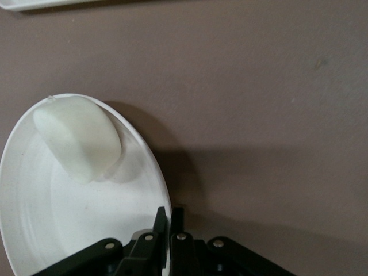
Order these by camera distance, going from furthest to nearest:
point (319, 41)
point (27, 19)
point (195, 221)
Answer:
point (27, 19) > point (195, 221) > point (319, 41)

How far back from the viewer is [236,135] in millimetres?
149

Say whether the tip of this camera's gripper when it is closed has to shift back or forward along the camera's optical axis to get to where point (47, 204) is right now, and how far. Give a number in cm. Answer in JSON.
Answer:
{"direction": "forward", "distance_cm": 3.8}

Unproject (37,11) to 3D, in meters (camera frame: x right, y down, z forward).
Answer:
(-0.146, -0.126, 0.218)

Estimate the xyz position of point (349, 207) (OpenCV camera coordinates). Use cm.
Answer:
(9.4, 3.9, 12.6)

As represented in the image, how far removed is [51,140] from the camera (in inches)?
5.56

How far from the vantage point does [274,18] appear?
0.448ft

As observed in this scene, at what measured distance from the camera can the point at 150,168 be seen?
0.525ft

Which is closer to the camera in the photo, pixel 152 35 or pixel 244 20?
pixel 244 20

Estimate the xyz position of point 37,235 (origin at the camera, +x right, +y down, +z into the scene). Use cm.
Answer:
(-13.3, 8.7, 19.9)

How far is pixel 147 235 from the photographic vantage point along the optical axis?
0.389 feet

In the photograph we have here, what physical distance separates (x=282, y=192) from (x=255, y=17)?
11.3 cm

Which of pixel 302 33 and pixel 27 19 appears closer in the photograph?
pixel 302 33

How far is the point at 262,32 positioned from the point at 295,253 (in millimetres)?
141

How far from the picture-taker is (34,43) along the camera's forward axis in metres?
0.223

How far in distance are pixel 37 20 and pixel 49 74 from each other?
56mm

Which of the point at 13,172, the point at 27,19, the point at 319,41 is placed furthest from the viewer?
the point at 27,19

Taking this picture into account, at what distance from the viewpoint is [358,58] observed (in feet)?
0.397

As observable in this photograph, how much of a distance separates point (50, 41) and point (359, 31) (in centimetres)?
24.7

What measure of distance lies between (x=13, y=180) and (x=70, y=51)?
0.127 meters

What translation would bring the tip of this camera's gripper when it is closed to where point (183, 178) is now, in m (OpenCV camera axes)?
(0.009, -0.031, 0.000)

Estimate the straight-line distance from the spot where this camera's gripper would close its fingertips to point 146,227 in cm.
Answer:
2.0

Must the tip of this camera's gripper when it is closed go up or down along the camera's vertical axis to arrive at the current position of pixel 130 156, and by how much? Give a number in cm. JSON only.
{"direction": "up", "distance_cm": 4.6}

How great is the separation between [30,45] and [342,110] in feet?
0.916

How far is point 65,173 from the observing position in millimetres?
194

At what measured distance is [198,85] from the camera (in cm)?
15.8

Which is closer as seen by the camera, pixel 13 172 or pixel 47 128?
pixel 47 128
